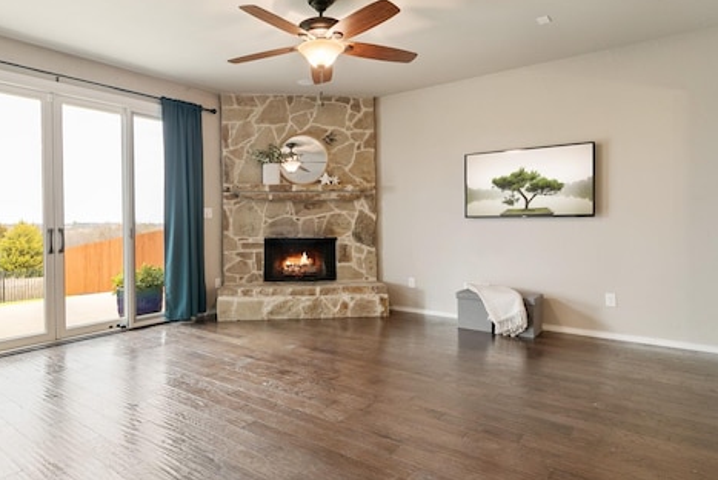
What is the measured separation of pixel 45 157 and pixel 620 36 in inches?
218

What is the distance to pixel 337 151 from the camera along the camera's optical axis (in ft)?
19.0

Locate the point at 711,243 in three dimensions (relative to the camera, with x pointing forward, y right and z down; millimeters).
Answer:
(4198, 3075, 19)

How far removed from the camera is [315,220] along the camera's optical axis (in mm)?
5798

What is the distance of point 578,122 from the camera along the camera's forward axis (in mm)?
4662

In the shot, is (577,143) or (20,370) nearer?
(20,370)

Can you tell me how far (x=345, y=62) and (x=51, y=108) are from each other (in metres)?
2.99

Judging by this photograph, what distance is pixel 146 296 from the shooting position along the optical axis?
4.88 m

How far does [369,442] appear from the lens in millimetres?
2407

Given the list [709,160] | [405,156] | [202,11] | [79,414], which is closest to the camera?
[79,414]

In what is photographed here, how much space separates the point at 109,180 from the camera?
14.7 ft

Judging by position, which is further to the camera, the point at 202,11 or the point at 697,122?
the point at 697,122

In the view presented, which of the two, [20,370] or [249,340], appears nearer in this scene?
[20,370]

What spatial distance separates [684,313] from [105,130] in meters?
6.01

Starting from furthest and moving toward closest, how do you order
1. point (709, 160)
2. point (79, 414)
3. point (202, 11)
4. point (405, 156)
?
point (405, 156), point (709, 160), point (202, 11), point (79, 414)

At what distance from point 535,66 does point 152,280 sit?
493 centimetres

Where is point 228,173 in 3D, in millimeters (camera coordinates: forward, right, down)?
(5481, -1731, -881)

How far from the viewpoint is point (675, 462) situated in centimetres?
234

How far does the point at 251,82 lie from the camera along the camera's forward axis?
499cm

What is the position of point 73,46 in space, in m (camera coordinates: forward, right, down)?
(3.77, -2.73, -1.84)

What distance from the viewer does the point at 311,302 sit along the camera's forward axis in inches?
210

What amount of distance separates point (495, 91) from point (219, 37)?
3122 mm

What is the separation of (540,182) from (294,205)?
294cm
